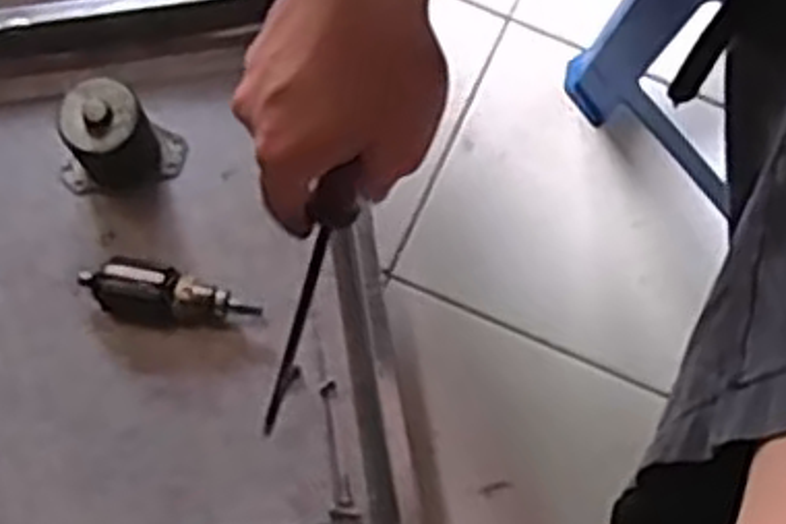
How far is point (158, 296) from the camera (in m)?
0.698
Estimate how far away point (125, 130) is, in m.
0.693
